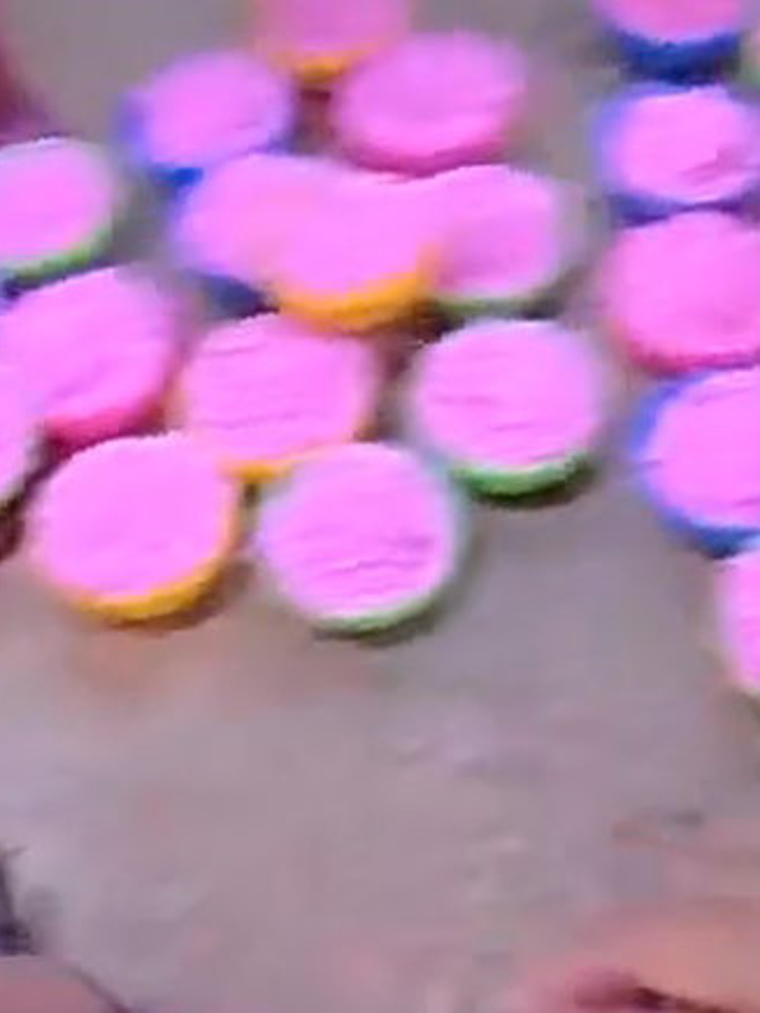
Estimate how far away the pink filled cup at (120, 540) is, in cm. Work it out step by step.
Endpoints: (23, 528), (242, 528)
Real size ≈ 6.6 cm
Size in the image = 242 - 23 = 219 px
Focal length ≈ 1830 px
Distance = focal length · real size / size in the image = 1830 · 6.6 / 219 = 55.2 cm
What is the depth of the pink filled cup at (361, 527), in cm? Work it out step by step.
Endpoints: (252, 539), (469, 539)
Real size ≈ 6.5 cm
Size in the image = 469 - 252 = 217 px
Distance = focal length · real size / size in the image = 1830 · 6.5 / 217 = 54.8 cm
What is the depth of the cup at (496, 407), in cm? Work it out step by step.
Endpoints: (403, 407), (613, 407)
Real size ≈ 6.6 cm
Size in the image = 613 - 403 = 210 px
Distance = focal length · real size / size in the image = 1830 · 6.6 / 210 = 57.5 cm
